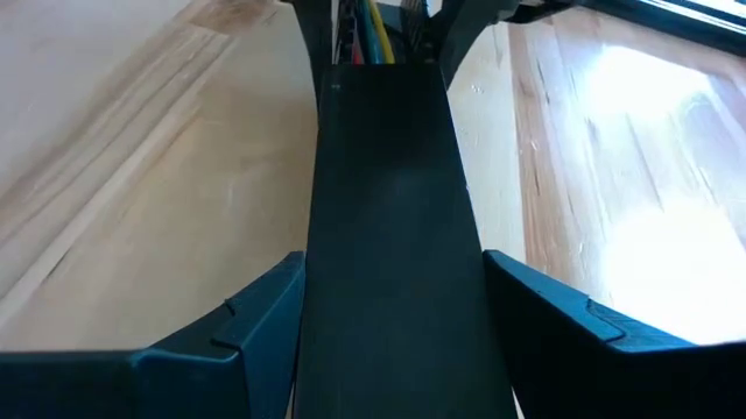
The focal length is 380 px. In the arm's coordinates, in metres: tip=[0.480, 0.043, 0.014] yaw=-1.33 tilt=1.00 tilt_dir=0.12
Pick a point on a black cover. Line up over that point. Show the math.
Black cover: pixel (391, 210)
Going straight down, the gripper lands at: (407, 272)
Offset right in the image ≈ -0.007 m
Offset up in the image ≈ 0.013 m
Image right, in the arm's axes = (cos(yaw), sin(yaw)) = (cos(-1.33), sin(-1.33)) = (0.238, -0.971)
Image up, in the arm's axes = (-sin(yaw), cos(yaw)) = (0.971, 0.238)
Move = offset right * image right + offset up * image up = -0.007 * (0.238, -0.971) + 0.013 * (0.971, 0.238) = (0.011, 0.010) m
New position = tip + move = (0.480, 0.043) + (0.011, 0.010) = (0.491, 0.053) m
Length of the move = sqrt(0.011^2 + 0.010^2) = 0.015 m
Lined up before moving (within 0.02 m)? 0.015 < 0.02, so yes
